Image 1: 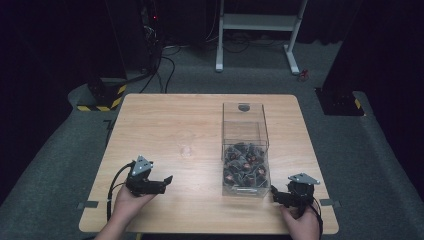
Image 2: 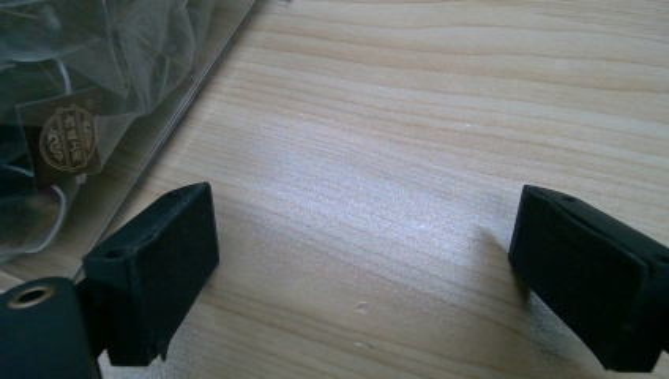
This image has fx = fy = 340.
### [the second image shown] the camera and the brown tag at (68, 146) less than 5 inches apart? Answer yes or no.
Yes

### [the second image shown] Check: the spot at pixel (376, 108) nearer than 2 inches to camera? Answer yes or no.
No

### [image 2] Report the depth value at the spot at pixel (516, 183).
4.3 inches

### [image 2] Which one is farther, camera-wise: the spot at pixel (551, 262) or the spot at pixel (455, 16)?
The spot at pixel (455, 16)

